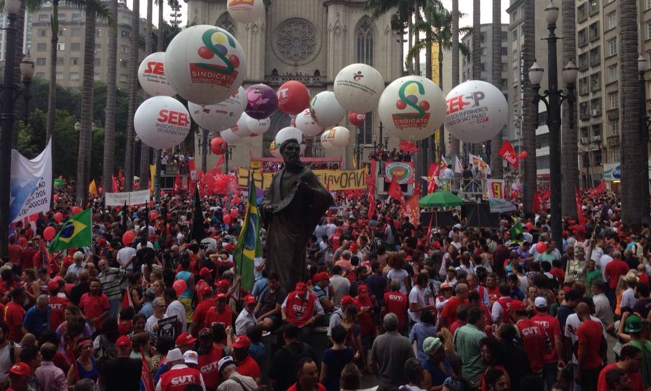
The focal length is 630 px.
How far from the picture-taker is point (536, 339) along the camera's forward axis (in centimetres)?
696

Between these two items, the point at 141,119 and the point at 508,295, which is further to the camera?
the point at 141,119

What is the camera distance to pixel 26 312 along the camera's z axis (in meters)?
8.25

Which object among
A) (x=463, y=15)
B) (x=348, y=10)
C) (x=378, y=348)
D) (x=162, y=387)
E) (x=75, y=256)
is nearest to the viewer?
(x=162, y=387)

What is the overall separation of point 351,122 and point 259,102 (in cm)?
950

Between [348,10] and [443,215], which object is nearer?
[443,215]

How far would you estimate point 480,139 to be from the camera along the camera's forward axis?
16.1m

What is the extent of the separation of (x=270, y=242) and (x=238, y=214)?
496 inches

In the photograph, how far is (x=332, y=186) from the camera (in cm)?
2225

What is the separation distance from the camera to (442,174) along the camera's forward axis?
25.3m

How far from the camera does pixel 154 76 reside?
60.0 feet

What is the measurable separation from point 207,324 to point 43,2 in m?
21.2

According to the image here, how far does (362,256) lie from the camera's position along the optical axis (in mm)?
12461

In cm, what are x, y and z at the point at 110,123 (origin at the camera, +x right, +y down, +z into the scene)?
(-1014, -341, 2964)

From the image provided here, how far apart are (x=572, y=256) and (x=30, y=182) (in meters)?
10.8

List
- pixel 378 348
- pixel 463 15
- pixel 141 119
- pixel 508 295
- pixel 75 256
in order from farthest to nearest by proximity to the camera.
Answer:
pixel 463 15
pixel 141 119
pixel 75 256
pixel 508 295
pixel 378 348

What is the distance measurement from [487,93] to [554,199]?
3.36 metres

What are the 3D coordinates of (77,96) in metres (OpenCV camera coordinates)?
(-30.57, -12.16, 77.44)

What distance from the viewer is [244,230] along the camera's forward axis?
9.50 m

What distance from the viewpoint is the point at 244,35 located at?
62625 millimetres

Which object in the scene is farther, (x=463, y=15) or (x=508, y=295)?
(x=463, y=15)

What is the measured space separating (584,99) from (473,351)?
173ft

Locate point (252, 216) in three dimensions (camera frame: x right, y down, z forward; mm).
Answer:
(-1127, 327, 9641)
